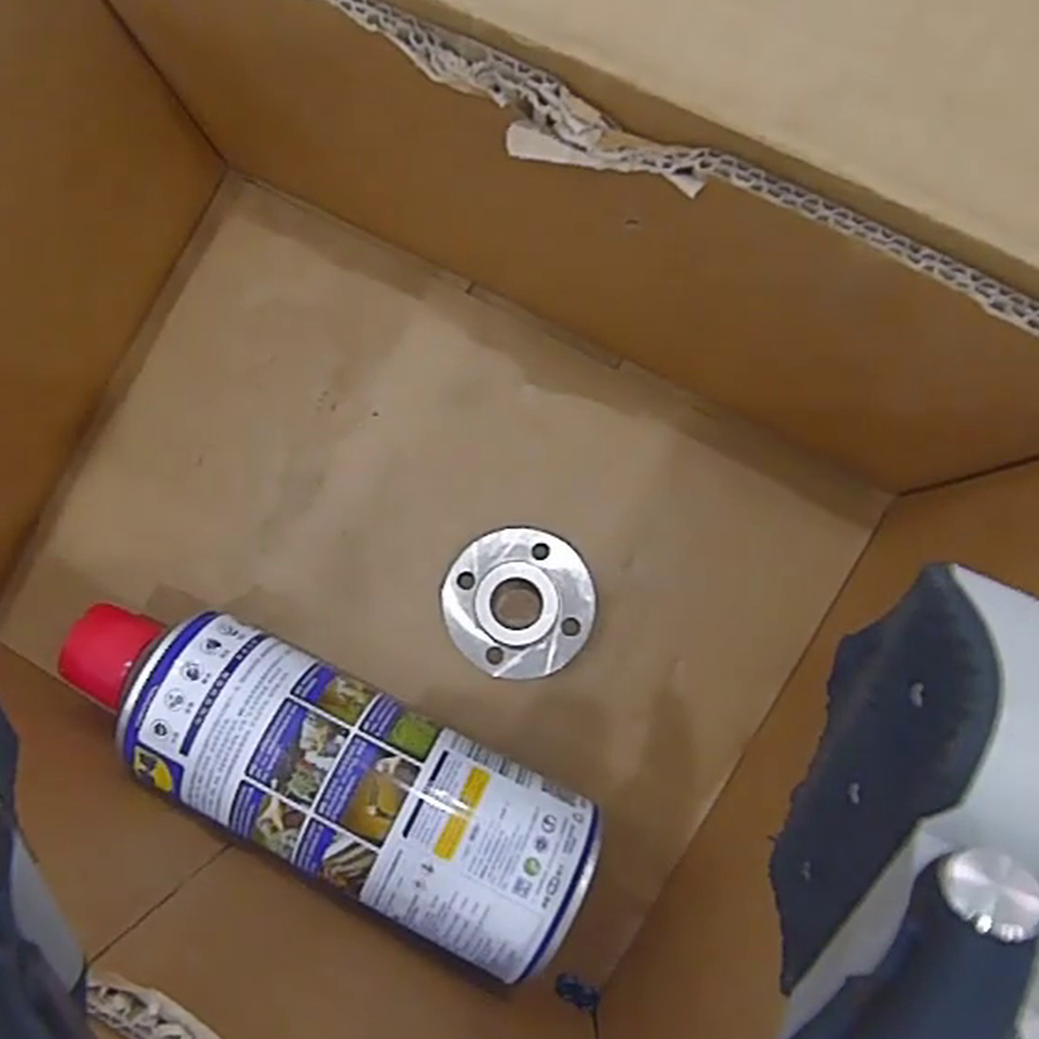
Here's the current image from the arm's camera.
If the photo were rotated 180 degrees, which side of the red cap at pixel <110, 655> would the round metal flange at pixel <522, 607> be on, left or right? Left
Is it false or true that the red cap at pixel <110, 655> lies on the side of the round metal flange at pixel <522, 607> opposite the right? True
